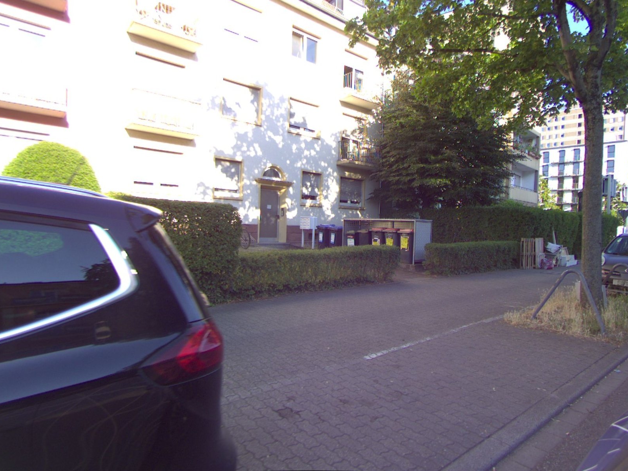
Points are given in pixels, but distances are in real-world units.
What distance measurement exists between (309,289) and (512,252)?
934cm

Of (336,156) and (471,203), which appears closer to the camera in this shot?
(471,203)

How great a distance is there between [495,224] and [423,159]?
3.95m

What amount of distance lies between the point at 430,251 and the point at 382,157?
32.5 ft

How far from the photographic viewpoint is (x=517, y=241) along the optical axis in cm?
1446

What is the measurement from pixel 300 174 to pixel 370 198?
4.60 meters

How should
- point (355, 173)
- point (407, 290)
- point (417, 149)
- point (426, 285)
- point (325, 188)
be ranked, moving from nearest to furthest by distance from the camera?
1. point (407, 290)
2. point (426, 285)
3. point (417, 149)
4. point (325, 188)
5. point (355, 173)

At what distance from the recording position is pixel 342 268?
29.6ft

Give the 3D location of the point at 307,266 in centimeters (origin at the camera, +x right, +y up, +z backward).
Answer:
(-12, -62, -816)

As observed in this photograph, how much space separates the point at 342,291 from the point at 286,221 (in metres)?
9.01

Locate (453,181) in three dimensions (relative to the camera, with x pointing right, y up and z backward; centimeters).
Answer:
(627, 236, -1754)

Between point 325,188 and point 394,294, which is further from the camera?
point 325,188

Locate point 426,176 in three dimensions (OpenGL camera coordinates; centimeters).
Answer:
(479, 243, -1658)

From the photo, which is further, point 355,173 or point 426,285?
point 355,173

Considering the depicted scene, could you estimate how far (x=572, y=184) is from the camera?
79.9m

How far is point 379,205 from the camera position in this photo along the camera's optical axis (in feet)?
67.2

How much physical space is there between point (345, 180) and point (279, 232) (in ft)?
14.8

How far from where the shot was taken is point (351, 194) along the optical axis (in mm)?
19443

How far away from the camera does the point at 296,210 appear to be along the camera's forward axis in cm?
1705

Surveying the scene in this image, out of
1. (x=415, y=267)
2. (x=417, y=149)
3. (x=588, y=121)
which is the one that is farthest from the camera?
(x=417, y=149)

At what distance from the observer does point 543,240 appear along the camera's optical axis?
51.2 feet

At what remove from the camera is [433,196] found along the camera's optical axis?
19.7 metres

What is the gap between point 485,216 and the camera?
53.0ft
